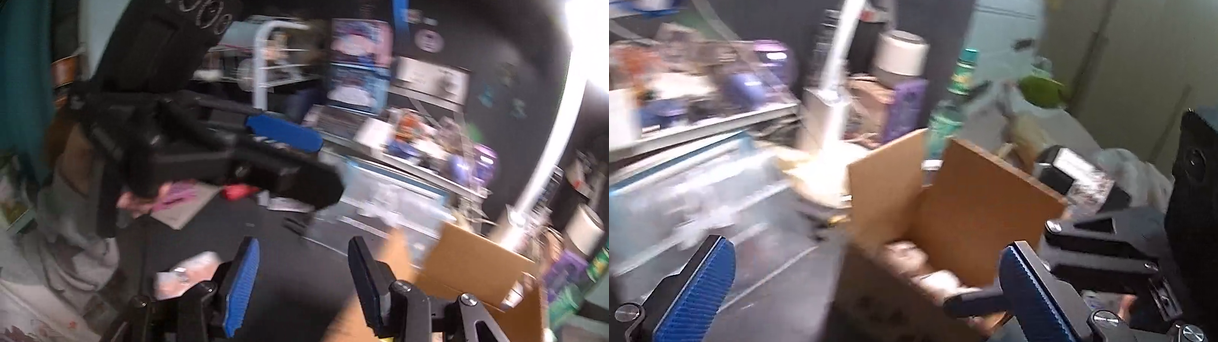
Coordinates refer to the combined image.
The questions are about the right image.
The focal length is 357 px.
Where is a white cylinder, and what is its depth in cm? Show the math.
Location: (902, 52)
Edge pixels: (876, 48), (925, 59)
Apparent size = √((925 - 876)² + (59 - 48)²) = 50 px
Real size ≈ 9.3 cm
Depth = focal length · real size / apparent size = 357 · 9.3 / 50 = 66.4 cm
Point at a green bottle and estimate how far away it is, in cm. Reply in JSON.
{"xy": [957, 93], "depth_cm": 54.7}
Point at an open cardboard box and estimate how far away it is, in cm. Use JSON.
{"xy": [905, 213], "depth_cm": 41.4}
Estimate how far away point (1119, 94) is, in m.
2.194
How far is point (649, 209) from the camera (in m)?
0.294
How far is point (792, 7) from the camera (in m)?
0.579
